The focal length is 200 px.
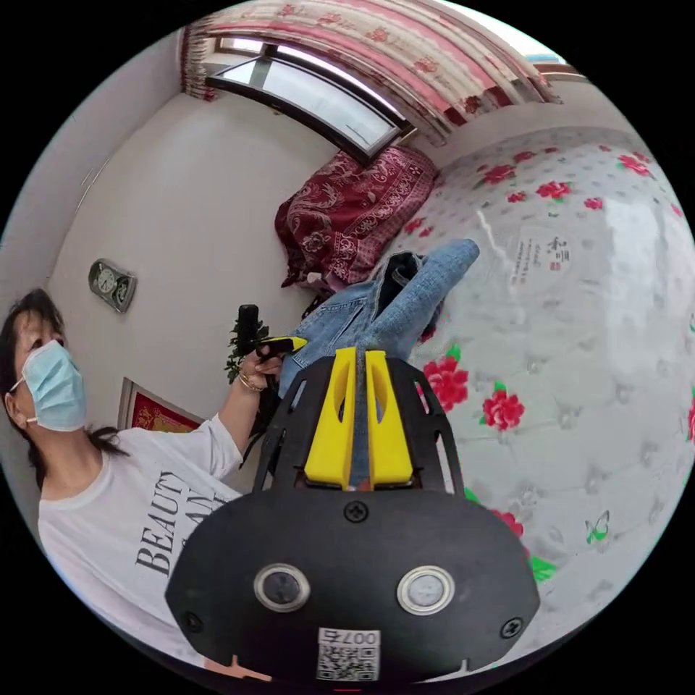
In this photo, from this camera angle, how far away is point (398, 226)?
43.16 inches

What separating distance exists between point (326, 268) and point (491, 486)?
3.943 ft

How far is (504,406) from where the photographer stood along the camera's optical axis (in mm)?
329

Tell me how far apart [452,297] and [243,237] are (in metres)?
1.427

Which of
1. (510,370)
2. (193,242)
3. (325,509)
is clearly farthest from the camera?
(193,242)

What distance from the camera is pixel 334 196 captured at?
1.022 metres

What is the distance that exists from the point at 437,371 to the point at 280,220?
145.5 centimetres

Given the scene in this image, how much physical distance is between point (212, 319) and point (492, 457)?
166.7cm

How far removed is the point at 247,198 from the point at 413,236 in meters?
1.213

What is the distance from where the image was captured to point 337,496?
1.91 inches

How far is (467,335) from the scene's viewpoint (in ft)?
1.560

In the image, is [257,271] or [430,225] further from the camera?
[257,271]

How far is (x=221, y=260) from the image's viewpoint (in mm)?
1203

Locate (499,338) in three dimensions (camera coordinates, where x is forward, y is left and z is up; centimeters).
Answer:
(39.6, -35.0, 3.8)

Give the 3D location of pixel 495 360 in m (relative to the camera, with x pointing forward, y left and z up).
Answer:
(0.386, -0.327, -0.013)

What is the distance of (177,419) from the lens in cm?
139.0

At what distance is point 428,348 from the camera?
1.852ft

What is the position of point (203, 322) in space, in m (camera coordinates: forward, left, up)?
(1.261, 1.057, 0.237)

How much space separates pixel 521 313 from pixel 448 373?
23.6 centimetres

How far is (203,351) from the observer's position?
1308 millimetres

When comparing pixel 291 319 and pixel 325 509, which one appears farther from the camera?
pixel 291 319

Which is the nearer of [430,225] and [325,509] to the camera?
[325,509]

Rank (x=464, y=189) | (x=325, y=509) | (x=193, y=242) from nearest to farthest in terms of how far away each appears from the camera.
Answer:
(x=325, y=509)
(x=464, y=189)
(x=193, y=242)
